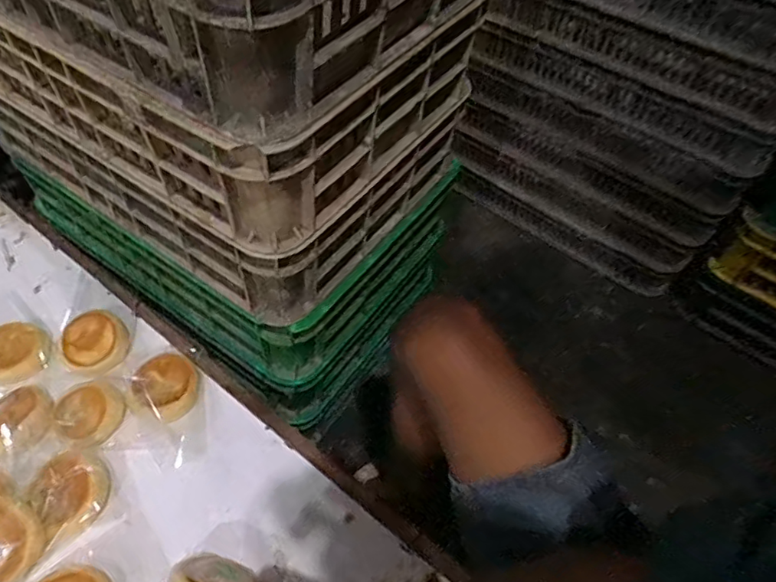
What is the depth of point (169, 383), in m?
0.761
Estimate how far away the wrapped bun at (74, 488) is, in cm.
68.9
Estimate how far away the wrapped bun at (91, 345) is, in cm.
81.9
